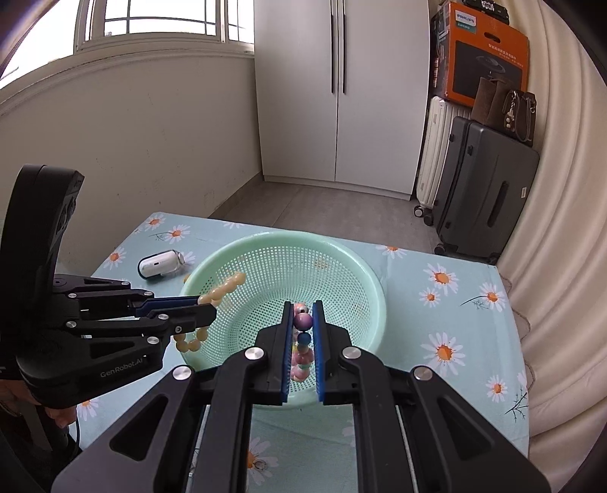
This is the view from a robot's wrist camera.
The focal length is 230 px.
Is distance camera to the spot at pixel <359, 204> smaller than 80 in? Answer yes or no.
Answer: yes
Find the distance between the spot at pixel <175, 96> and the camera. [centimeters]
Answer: About 67.6 cm from the camera.
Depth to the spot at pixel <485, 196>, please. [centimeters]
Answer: I'd say 68.5 cm.
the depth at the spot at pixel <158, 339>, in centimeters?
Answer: The spot at pixel <158, 339> sits about 10.0 cm away.
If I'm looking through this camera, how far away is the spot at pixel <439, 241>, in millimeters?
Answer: Estimated at 1043 mm.
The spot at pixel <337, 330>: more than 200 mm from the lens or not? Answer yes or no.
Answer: no
